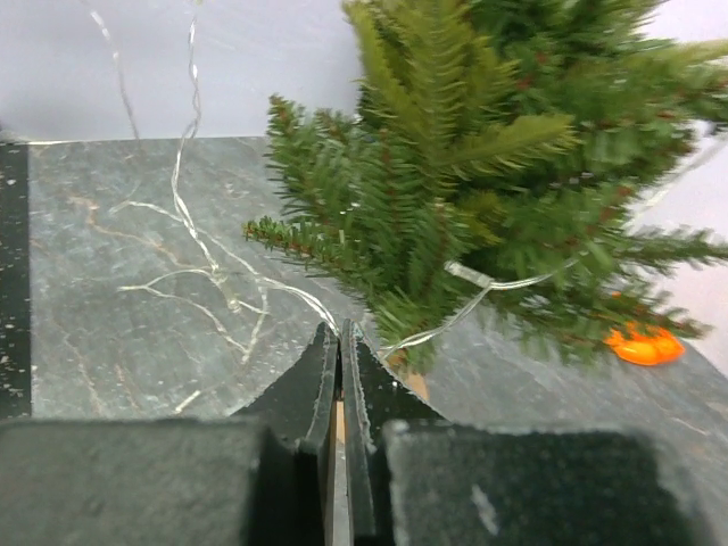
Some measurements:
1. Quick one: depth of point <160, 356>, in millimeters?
427 mm.
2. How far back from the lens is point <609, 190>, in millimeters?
197 mm.
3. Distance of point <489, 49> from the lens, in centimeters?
19.3 cm.
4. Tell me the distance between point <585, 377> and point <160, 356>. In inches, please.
17.1 in.
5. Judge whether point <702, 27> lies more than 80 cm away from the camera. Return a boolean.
False
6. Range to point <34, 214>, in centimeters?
51.7 cm.
